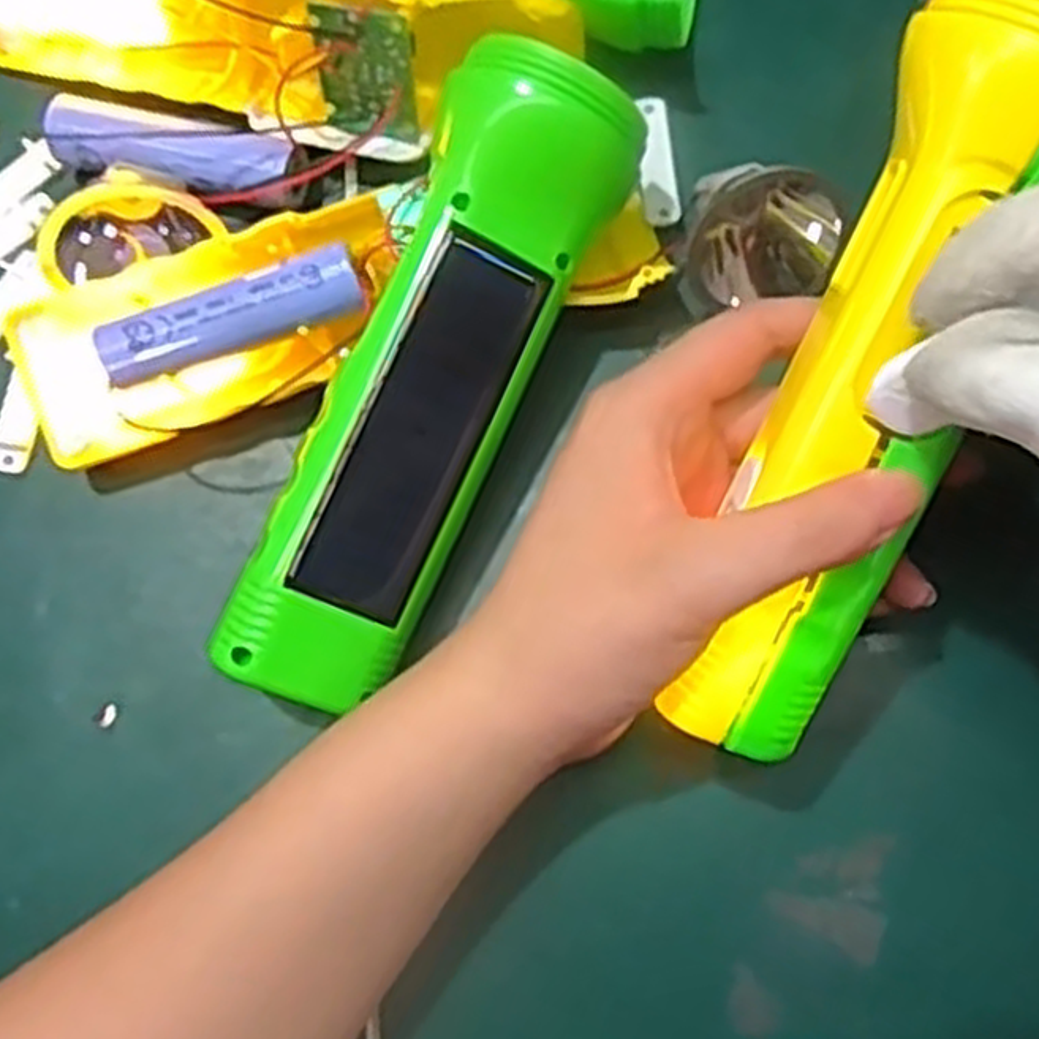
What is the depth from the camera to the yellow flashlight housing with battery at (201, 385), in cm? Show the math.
Edge pixels: (7, 359), (416, 205)
True size across the line of sight ~ 11.1 cm
Apparent size = sqrt((416 - 7)**2 + (359 - 205)**2) = 437 px
Focal length ~ 1150 px
Depth = focal length * true size / apparent size = 1150 * 11.1 / 437 = 29.2 cm
